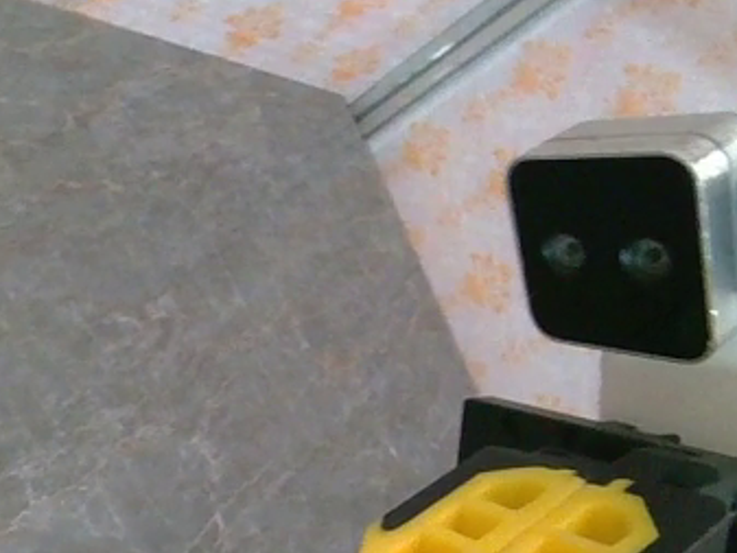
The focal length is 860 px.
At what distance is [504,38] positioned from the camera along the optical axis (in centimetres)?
80.0

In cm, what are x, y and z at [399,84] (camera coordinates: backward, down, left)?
(-83.3, -17.7, -2.6)

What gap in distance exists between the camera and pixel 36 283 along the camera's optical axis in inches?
16.68

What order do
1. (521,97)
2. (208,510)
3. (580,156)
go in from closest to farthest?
(580,156) < (208,510) < (521,97)

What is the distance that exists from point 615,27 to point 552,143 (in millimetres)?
624

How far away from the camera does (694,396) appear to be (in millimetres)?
189

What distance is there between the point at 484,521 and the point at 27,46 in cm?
45.3

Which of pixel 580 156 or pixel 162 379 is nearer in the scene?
pixel 580 156

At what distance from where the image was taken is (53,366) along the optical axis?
407 millimetres

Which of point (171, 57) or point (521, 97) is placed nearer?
point (171, 57)

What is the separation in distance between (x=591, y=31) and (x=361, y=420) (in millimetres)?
395

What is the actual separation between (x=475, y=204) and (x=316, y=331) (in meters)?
0.27

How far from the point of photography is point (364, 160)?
803 millimetres

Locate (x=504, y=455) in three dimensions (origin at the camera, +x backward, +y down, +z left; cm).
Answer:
(-18.1, 3.8, -2.8)

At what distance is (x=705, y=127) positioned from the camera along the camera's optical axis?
0.547ft

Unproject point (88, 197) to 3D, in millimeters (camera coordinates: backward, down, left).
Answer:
(-487, -46, 161)

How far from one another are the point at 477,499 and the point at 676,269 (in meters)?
0.06

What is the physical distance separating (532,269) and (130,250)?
1.152ft

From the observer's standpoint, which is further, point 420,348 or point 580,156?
point 420,348

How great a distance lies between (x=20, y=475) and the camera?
1.187ft

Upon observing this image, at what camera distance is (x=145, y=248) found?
0.51 metres

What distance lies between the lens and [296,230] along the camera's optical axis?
2.138ft

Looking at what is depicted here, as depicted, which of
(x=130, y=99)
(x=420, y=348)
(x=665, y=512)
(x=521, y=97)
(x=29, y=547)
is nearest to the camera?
(x=665, y=512)
